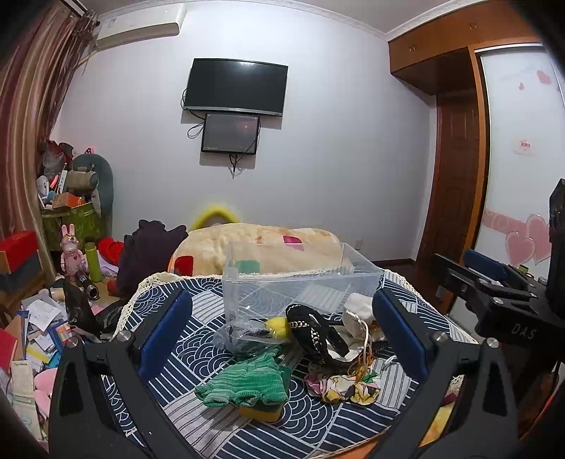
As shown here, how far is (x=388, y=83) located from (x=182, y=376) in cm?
240.5

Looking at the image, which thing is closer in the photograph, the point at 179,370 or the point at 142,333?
the point at 142,333

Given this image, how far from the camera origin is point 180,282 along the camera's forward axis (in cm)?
38.0

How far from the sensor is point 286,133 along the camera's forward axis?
5.046ft

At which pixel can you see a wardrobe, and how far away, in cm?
(456, 141), 153.3 cm

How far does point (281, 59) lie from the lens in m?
1.339

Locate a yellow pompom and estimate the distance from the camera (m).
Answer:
(278, 327), 0.246 m

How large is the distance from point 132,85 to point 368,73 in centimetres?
203.2

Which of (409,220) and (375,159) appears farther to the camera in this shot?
(409,220)

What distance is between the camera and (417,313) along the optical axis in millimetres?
304

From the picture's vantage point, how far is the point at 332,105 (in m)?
1.547

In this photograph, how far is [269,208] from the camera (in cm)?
167.8

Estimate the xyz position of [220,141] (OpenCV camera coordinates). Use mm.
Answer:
(-435, -603, 1378)

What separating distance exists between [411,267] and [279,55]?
8.142 feet

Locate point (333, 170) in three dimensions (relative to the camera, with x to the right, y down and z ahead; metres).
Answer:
(0.416, -0.481, 1.713)

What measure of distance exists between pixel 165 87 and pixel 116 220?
1.111 m

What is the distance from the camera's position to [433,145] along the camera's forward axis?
72.70 inches

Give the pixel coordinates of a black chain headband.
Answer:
(314, 335)

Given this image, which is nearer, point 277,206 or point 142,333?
point 142,333

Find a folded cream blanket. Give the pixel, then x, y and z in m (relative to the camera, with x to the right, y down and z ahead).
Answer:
[257,251], at (-0.052, 0.047, 0.440)

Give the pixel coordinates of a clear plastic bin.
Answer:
(300, 279)

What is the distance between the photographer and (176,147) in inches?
53.93

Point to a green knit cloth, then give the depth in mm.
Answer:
(247,383), 150 mm
